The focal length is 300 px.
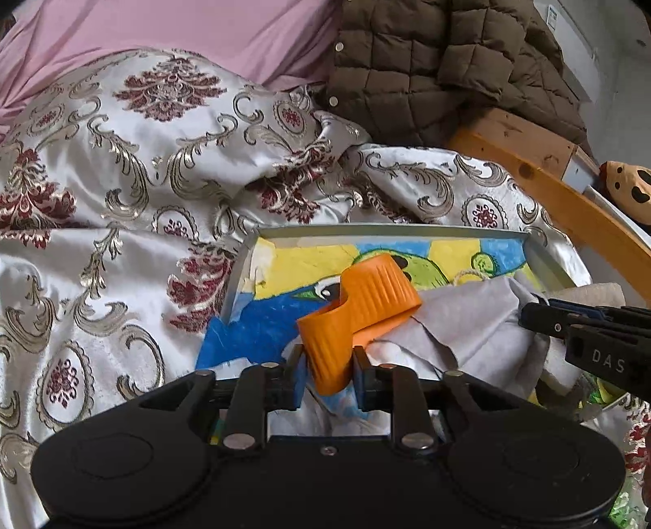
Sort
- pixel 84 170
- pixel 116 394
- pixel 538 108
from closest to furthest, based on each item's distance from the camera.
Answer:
pixel 116 394
pixel 84 170
pixel 538 108

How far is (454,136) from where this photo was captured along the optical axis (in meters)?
0.50

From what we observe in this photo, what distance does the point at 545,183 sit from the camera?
360 millimetres

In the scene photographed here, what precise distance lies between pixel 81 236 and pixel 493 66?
0.64 metres

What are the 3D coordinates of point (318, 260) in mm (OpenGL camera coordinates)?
(-11, 22, -326)

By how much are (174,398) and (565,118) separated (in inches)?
29.73

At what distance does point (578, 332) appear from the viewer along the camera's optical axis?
12.1 centimetres

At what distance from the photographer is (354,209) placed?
44.7cm

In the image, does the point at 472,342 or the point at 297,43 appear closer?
the point at 472,342

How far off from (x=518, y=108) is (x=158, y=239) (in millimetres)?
620

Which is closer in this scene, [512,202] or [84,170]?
[84,170]

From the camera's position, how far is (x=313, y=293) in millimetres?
295

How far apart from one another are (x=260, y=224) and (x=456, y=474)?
1.207 ft

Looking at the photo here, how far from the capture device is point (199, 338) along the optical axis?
0.24 metres

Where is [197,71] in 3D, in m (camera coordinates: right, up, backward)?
(-0.215, 0.343, -0.377)

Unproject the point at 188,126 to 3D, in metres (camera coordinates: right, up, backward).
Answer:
(-0.177, 0.194, -0.318)

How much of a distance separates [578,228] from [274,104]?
491 millimetres

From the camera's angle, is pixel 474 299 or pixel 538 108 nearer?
pixel 474 299

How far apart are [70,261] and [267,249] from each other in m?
0.23

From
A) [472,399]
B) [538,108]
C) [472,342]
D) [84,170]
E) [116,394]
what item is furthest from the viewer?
[538,108]

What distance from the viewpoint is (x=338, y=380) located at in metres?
0.13

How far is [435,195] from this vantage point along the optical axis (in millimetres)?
418

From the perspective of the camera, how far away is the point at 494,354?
15.8 centimetres
